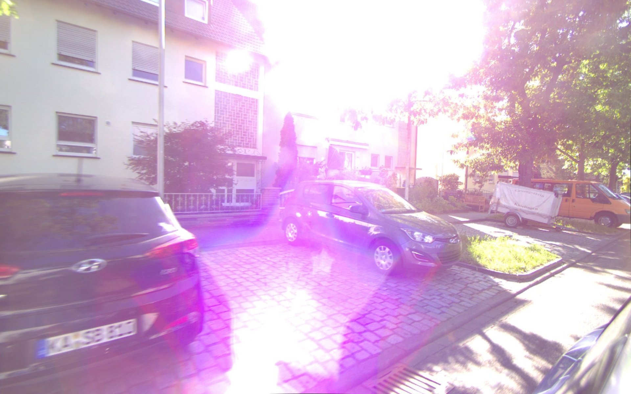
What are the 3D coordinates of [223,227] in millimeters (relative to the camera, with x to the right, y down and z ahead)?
(-2256, 855, 8390)

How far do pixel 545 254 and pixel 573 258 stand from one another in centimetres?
124

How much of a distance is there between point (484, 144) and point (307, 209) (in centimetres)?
1209

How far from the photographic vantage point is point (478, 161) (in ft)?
51.2

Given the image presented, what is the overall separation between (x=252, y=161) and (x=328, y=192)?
887cm

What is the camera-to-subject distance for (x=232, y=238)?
7.10 metres

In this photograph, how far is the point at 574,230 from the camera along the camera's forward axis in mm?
12100

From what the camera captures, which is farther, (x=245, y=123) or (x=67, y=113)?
(x=245, y=123)

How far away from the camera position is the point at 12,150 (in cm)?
969

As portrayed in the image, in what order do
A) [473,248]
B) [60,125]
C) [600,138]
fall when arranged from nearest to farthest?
[473,248], [60,125], [600,138]

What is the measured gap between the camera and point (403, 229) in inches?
209

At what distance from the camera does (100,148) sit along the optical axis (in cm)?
1112

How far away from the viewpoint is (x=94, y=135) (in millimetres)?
11077

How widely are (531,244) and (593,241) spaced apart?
3903 mm

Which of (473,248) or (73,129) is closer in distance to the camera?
(473,248)

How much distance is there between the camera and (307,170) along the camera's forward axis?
1523 cm

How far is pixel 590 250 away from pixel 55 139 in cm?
1589

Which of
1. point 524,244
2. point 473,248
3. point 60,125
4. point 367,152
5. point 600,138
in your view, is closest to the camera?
point 473,248

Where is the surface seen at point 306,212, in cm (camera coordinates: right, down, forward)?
(-9, 40, 696)

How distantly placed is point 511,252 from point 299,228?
4.39 meters

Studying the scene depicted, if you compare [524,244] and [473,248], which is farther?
[524,244]

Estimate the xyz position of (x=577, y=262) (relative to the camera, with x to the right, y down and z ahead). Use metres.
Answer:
(5.89, 1.48, 7.20)

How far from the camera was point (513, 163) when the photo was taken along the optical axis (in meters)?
16.4
